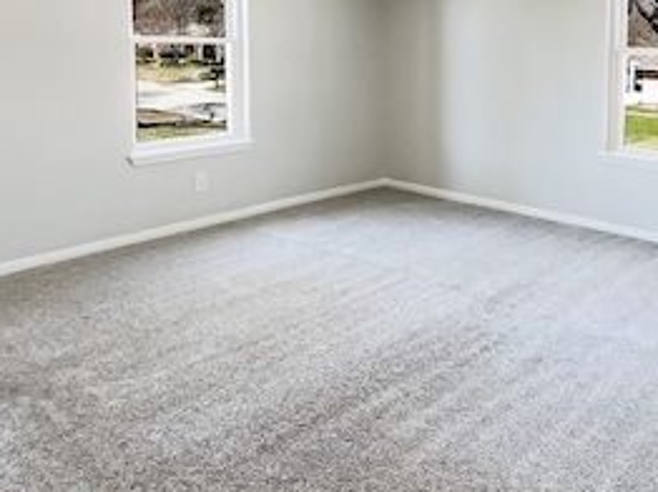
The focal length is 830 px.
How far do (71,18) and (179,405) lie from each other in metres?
2.66

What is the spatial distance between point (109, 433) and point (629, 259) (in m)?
3.32

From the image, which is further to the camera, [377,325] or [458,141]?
[458,141]

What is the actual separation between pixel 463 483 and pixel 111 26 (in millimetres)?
3543

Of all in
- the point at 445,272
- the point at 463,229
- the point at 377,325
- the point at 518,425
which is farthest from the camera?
the point at 463,229

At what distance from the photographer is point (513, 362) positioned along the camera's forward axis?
11.4ft

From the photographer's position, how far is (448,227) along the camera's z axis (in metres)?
5.69

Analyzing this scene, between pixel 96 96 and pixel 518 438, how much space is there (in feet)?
10.7

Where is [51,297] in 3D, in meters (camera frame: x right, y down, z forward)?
(-1.42, 0.26, 4.24)

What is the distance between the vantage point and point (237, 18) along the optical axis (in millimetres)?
5680

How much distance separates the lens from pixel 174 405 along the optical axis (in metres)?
3.08

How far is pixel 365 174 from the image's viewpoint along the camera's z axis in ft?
22.7

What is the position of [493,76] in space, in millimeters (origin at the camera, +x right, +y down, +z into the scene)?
(1213, -1262, 6079)

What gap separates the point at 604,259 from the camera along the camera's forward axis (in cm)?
494

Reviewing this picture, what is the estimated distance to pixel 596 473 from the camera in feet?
8.68

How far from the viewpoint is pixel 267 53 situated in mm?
5847

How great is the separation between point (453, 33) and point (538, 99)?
893 millimetres

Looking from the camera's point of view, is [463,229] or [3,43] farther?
[463,229]

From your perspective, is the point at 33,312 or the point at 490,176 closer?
the point at 33,312

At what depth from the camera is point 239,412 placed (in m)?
3.02

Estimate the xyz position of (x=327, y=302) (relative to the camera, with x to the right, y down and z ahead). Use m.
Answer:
(-0.01, 0.28, 4.19)

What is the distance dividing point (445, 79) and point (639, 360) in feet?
11.2

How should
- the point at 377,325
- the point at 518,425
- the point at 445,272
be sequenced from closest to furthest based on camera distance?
1. the point at 518,425
2. the point at 377,325
3. the point at 445,272
